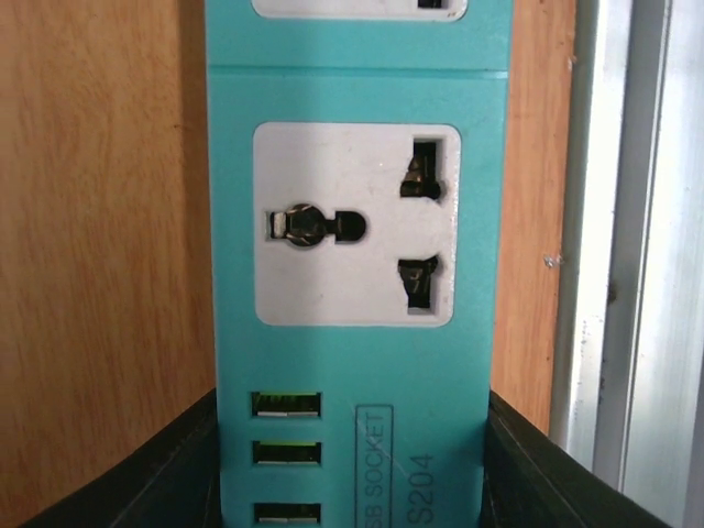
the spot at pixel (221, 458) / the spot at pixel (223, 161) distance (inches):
2.1
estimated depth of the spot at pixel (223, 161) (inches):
2.8
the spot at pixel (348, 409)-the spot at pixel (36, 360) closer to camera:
spot at pixel (348, 409)
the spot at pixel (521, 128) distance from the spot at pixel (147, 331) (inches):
4.0
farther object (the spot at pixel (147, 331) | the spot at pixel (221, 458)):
spot at pixel (147, 331)
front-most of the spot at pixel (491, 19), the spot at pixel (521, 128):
spot at pixel (491, 19)
